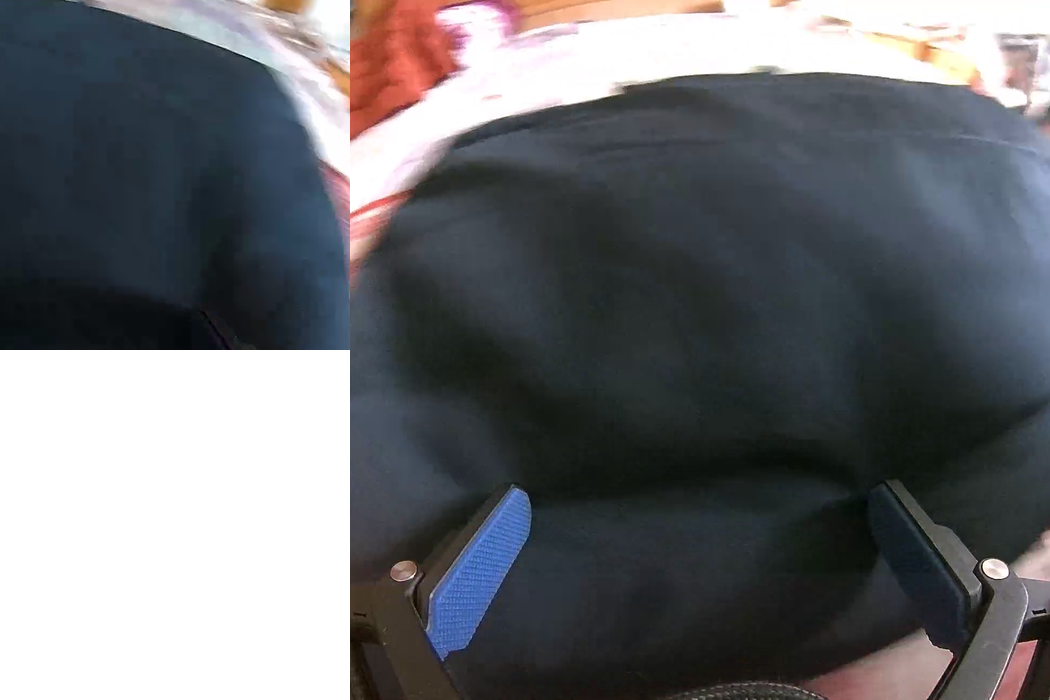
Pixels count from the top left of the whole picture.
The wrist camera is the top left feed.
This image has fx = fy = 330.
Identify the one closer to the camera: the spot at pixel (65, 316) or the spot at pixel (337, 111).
spot at pixel (65, 316)

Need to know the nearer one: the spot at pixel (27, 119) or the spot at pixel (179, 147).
spot at pixel (27, 119)

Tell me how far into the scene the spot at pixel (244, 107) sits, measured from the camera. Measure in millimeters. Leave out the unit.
248

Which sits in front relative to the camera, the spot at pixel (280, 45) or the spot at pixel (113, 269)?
spot at pixel (113, 269)

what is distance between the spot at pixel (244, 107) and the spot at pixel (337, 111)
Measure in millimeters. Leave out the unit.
620

